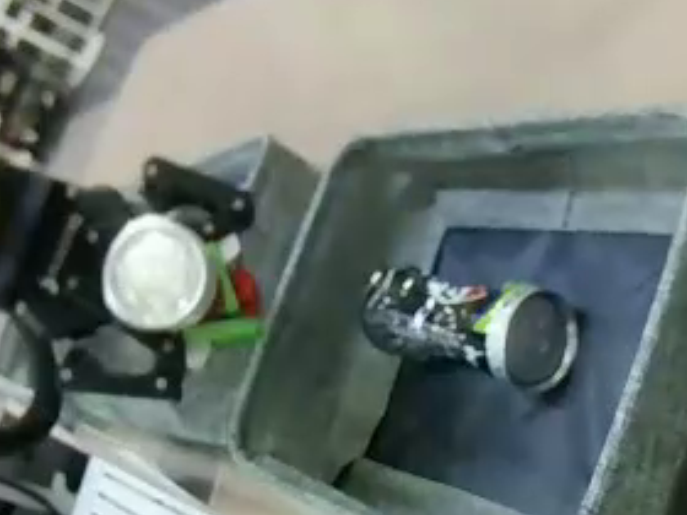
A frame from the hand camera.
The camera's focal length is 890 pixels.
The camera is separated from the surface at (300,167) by 66.1cm.
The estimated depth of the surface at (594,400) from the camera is 43.4cm.
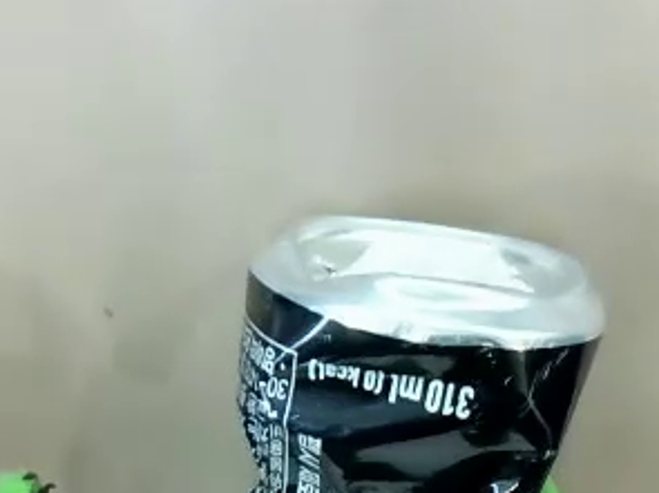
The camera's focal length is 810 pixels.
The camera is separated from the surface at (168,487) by 16.5cm.
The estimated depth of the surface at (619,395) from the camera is 15.8cm.
